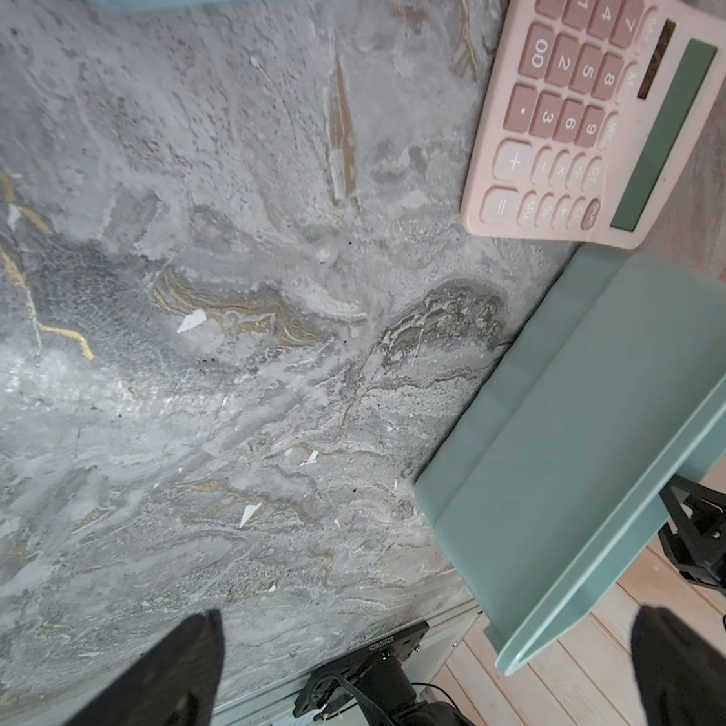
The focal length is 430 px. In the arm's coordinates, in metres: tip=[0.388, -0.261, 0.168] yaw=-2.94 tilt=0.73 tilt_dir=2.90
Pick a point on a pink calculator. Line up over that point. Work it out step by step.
Pink calculator: pixel (612, 62)
Where the gripper would land: (199, 305)
Offset right in the picture ≈ 0.214 m
Offset up in the picture ≈ 0.061 m
Picture right, in the arm's axes = (cos(yaw), sin(yaw)) = (cos(-2.94), sin(-2.94)) = (-0.980, -0.200)
Picture up, in the arm's axes = (-sin(yaw), cos(yaw)) = (0.200, -0.980)
Move = offset right · picture right + offset up · picture up = 0.214 · (-0.980, -0.200) + 0.061 · (0.200, -0.980) = (-0.198, -0.103) m
Target = tip + move = (0.388, -0.261) + (-0.198, -0.103) = (0.190, -0.364) m
Distance to move = √((-0.198)² + (-0.103)²) = 0.223 m
Lined up before the move (within 0.02 m)? 0.223 ≥ 0.02, so no
